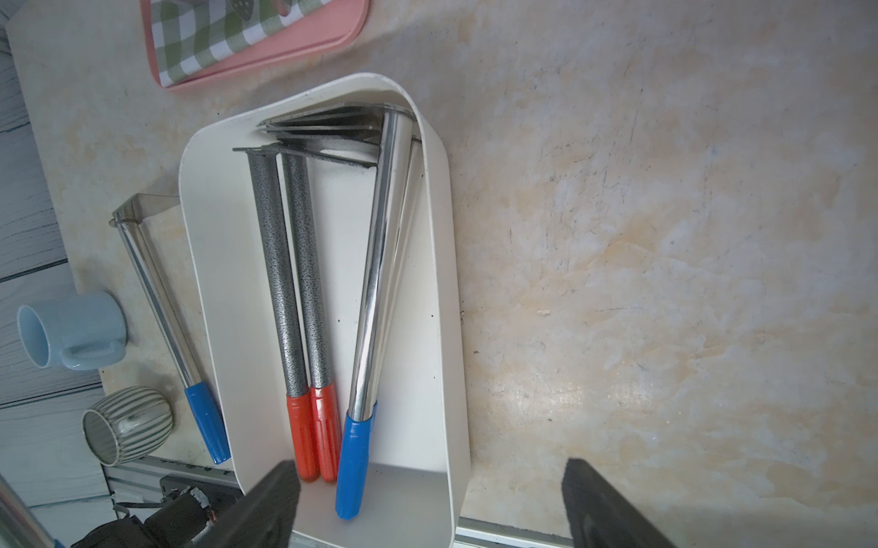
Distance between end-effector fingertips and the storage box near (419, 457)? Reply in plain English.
The gap is 26.6cm.
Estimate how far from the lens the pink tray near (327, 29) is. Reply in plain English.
Maybe 28.9cm.
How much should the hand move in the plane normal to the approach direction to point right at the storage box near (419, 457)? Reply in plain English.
The gripper should go 1.8cm left and 21.3cm down.
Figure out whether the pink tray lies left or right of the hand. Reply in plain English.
Left, as far as I can tell.
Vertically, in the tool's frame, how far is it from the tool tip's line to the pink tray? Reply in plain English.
The pink tray is 16.3cm up.
